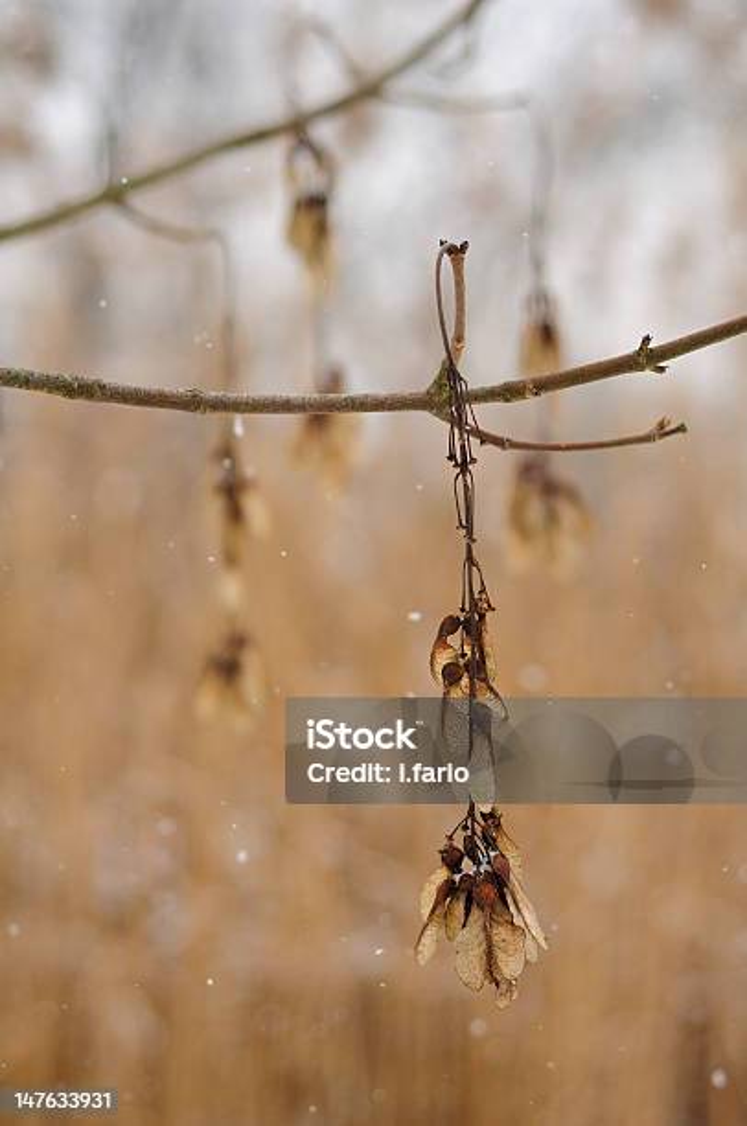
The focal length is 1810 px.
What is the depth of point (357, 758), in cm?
96.1
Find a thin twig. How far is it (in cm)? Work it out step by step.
Position in the image: (584, 446)
Endpoints: (482, 444), (687, 431)
Span in pixels = √((687 − 482)² + (444 − 431)²) = 205 px
Actual span ≈ 7.5 cm
Depth = focal length × actual span / span in pixels = 1810 × 7.5 / 205 = 66.2 cm
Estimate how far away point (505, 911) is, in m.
0.605
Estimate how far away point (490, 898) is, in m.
0.605
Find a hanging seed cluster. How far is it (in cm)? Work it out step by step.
Position in the image: (471, 674)
Endpoints: (449, 243), (499, 1005)
Span in pixels = √((499 − 449)² + (1005 − 243)²) = 764 px
Actual span ≈ 25.9 cm
Depth = focal length × actual span / span in pixels = 1810 × 25.9 / 764 = 61.4 cm
